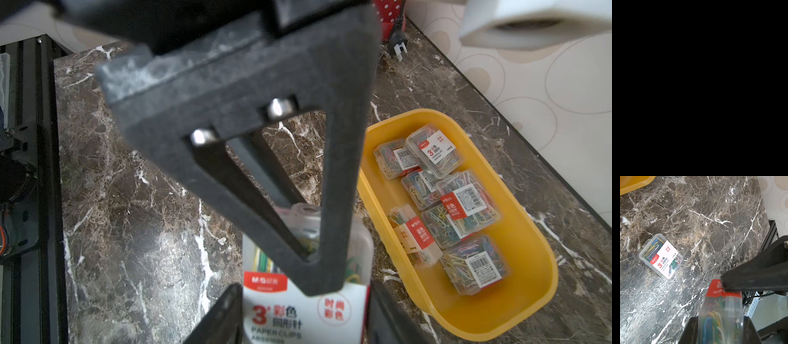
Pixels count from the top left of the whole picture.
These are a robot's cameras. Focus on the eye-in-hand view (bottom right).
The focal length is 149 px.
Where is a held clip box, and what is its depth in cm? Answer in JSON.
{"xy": [721, 320], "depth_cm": 7.7}
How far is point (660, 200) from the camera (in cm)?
28.6
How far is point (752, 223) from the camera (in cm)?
57.2
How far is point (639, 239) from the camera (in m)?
0.255
